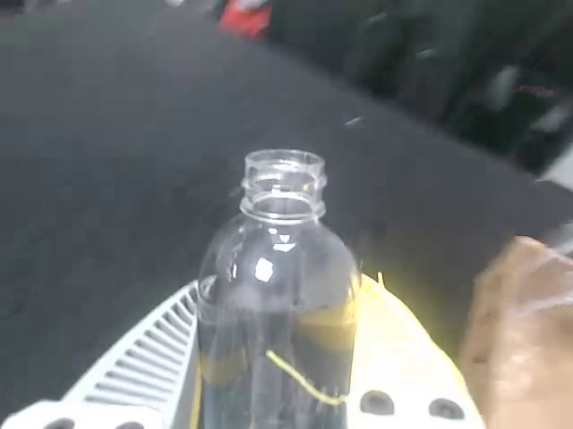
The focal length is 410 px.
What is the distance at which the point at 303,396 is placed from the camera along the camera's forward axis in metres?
0.09

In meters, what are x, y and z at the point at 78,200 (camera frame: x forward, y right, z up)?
(0.288, -0.140, 0.007)

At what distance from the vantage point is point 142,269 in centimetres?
26.3

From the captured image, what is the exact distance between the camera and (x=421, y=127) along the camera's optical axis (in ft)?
1.38

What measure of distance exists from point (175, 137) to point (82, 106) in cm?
8.5

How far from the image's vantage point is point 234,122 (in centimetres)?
37.3

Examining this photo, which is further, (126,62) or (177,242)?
(126,62)

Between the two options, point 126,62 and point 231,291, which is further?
point 126,62

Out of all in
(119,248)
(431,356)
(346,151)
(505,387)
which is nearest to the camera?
(431,356)

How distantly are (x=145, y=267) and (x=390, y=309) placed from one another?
0.20 meters

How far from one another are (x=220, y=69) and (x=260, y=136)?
0.357 ft

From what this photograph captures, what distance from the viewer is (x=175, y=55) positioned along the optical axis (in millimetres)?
426

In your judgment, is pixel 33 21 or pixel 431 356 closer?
pixel 431 356

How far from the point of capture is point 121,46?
0.42 metres

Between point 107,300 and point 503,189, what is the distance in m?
0.35

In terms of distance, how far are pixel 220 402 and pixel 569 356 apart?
279mm

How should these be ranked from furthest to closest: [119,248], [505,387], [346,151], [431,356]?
[346,151] → [119,248] → [505,387] → [431,356]

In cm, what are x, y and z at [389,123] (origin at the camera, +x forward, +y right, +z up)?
(41.5, 11.5, 8.8)

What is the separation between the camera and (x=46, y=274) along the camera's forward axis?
0.25m

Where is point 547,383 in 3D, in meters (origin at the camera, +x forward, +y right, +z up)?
(0.259, 0.172, -0.111)

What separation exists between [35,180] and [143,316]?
135 millimetres

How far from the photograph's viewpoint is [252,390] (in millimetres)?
95

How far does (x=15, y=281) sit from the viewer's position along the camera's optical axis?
0.797 ft
